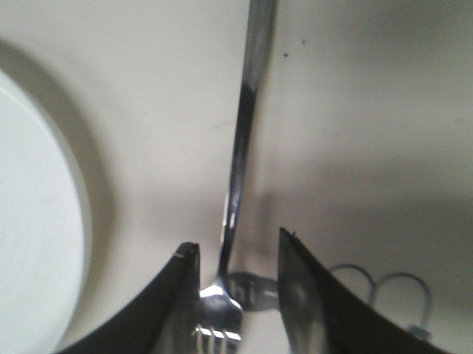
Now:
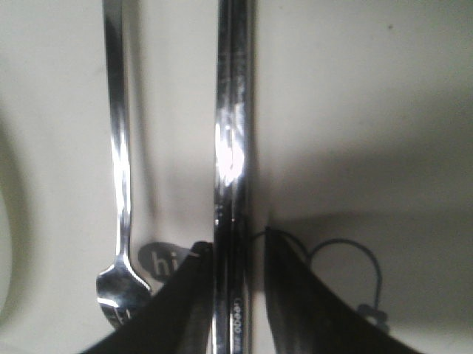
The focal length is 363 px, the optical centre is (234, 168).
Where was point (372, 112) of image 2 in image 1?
[439, 177]
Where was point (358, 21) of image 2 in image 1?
[433, 112]
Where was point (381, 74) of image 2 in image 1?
[447, 151]
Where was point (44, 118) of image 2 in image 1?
[150, 158]
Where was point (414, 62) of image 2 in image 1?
[471, 145]
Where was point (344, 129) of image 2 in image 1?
[417, 188]
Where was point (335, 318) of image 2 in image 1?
on the gripper
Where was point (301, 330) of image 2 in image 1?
on the gripper
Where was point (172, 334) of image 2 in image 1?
on the gripper
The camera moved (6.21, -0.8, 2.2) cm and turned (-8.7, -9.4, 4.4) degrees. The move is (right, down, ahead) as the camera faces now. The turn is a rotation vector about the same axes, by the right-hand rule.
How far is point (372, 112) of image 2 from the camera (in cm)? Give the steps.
Same point in image 1: (439, 177)
Lens distortion: small
Corrected for the turn = (439, 177) rotated by (8.7, 9.4, -4.4) degrees = (527, 99)
Parallax in x = 527 − 372 = 155 px
Pixels from centre = 527 − 234 = 293 px
Depth = (focal length × move right − pixels from centre × move ahead) / parallax = (363 × 6.21 − 293 × 2.2) / 155 = (2254.23 − 644.6) / 155 = 1609.63 / 155 = 10.4 cm
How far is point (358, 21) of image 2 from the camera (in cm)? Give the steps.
Same point in image 1: (433, 112)
Lens distortion: small
Corrected for the turn = (433, 112) rotated by (8.7, 9.4, -4.4) degrees = (522, 23)
Parallax in x = 522 − 358 = 164 px
Pixels from centre = 522 − 234 = 288 px
Depth = (focal length × move right − pixels from centre × move ahead) / parallax = (363 × 6.21 − 288 × 2.2) / 164 = (2254.23 − 633.6) / 164 = 1620.63 / 164 = 9.9 cm
